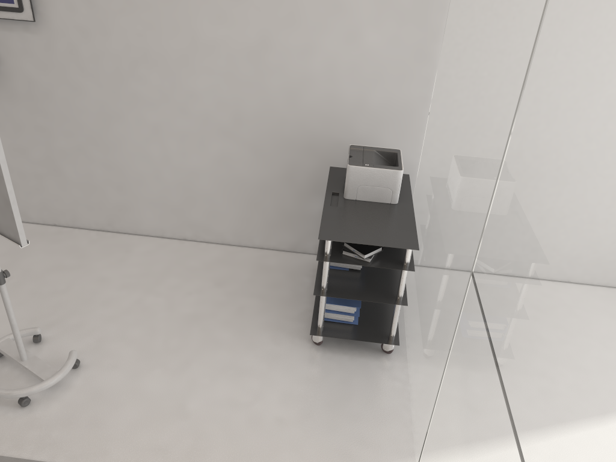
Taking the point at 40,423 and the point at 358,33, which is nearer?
the point at 40,423

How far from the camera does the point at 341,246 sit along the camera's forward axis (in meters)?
3.21

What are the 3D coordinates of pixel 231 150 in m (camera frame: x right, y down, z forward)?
(-0.57, -0.60, 3.98)

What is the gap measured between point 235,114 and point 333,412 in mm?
2135

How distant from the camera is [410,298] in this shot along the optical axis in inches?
141

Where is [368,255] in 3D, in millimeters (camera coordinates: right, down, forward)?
(348, 140, 3071)

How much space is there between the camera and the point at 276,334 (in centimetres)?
355

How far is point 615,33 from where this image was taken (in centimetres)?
112

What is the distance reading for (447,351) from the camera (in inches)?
92.4

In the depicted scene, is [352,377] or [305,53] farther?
[305,53]

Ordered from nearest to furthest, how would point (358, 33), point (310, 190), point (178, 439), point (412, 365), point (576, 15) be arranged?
point (576, 15) → point (178, 439) → point (412, 365) → point (358, 33) → point (310, 190)

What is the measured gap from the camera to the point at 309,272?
4.16m

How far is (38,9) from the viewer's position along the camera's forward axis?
3588mm

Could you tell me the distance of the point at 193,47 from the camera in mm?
3610

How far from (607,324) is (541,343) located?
319 mm

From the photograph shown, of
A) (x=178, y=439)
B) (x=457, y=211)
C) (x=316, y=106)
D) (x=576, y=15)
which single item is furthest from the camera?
(x=316, y=106)

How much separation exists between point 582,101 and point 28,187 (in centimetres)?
424

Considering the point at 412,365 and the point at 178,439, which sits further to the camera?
the point at 412,365

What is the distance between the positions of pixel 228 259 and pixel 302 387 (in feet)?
4.62

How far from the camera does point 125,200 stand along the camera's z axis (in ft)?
14.1

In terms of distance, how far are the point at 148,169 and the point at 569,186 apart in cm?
344

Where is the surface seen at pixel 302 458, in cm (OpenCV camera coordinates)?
(-3, 118, 278)

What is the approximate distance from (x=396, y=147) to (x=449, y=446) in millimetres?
2244
